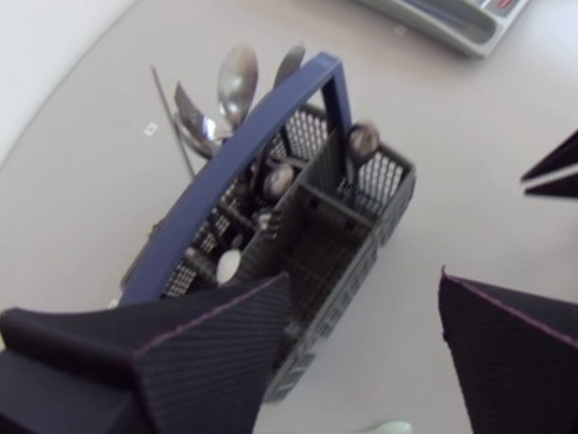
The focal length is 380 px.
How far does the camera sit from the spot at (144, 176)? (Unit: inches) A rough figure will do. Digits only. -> 18
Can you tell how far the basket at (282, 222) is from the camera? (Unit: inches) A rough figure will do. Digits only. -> 12
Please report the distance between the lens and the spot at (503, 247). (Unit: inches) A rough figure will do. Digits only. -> 14
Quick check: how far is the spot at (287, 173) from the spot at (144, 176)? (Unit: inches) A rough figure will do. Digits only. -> 10
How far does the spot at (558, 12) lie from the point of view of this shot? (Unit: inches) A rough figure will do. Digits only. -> 18
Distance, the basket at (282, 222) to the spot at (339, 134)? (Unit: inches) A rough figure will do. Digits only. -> 3
